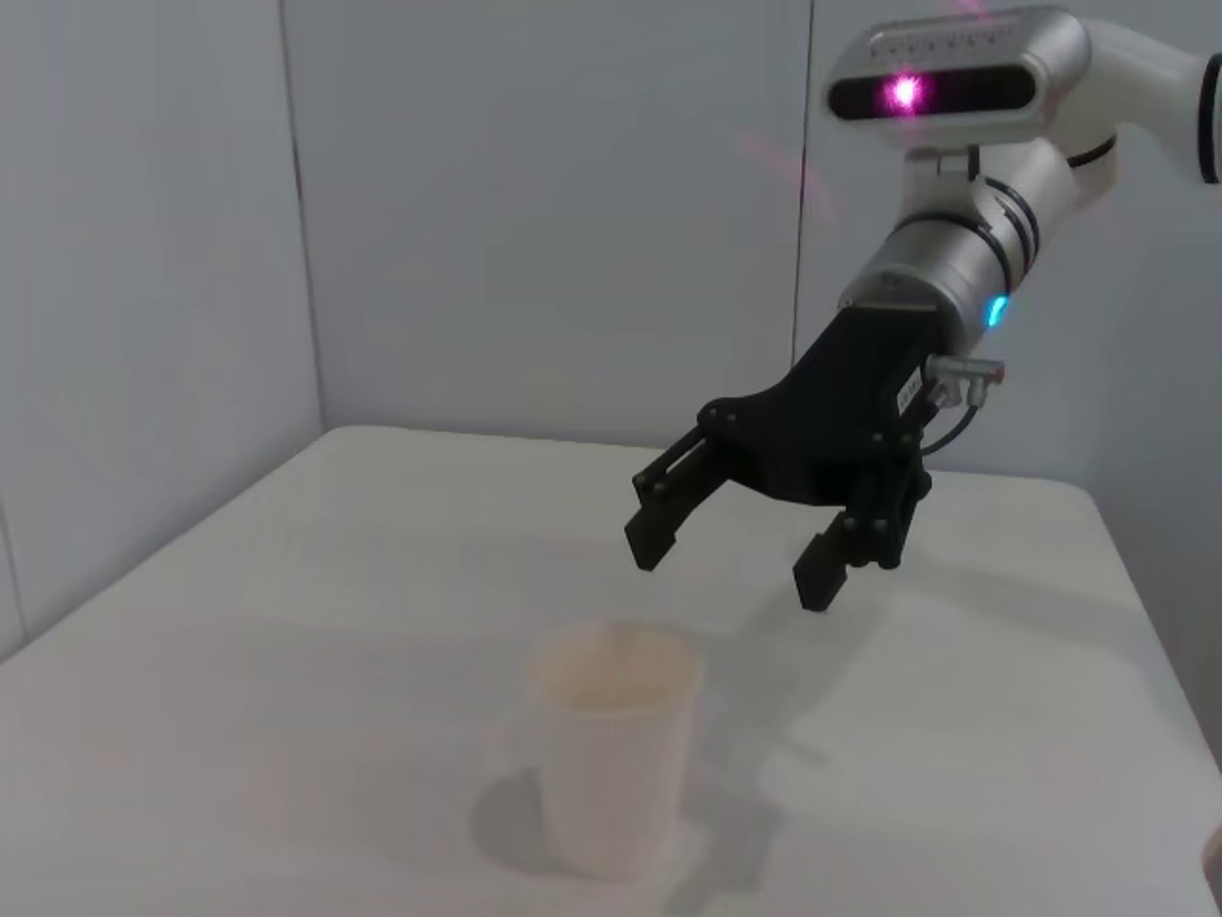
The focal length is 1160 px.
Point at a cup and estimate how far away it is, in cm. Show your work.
Pixel: (611, 755)
Edge pixels: (618, 621), (618, 879)
Span in the image = 879 - 621 = 258 px
Real span ≈ 10.0 cm
Distance from the camera = focal length * real span / span in the image = 1160 * 10.0 / 258 = 45.0 cm
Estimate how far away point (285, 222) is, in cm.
89.8
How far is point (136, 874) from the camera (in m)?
0.457
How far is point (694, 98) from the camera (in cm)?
83.7
